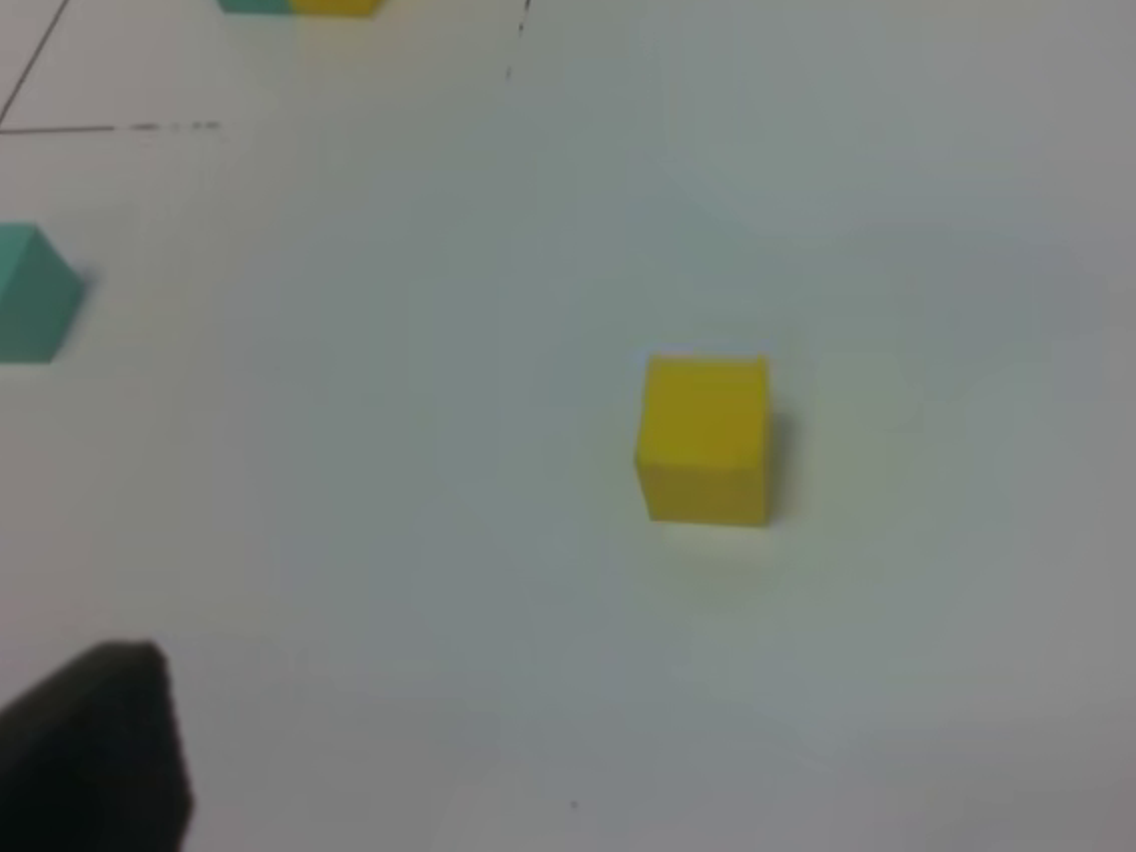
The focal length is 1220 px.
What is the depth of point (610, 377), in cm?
44.1
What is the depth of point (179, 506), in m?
0.433
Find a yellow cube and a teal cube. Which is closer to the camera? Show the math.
Yellow cube: at (702, 456), depth ≈ 37.6 cm
Teal cube: at (35, 289), depth ≈ 47.0 cm
Depths: 37.6 < 47.0
Closer to the camera: yellow cube
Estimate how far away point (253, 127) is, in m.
0.544
